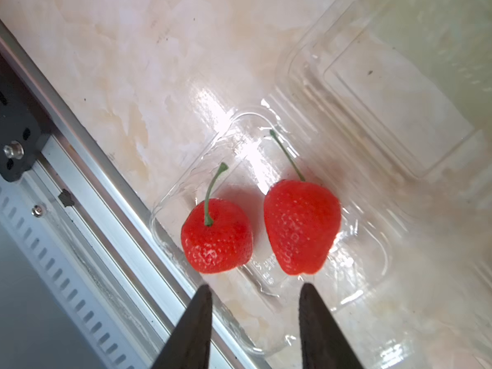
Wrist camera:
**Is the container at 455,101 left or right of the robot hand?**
Pretty sure it's right.

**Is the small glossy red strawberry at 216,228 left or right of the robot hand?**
Pretty sure it's left.

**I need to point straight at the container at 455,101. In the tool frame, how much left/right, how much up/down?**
Go 94 millimetres right and 49 millimetres up.

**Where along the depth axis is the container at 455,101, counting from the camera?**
Maybe 127 millimetres.

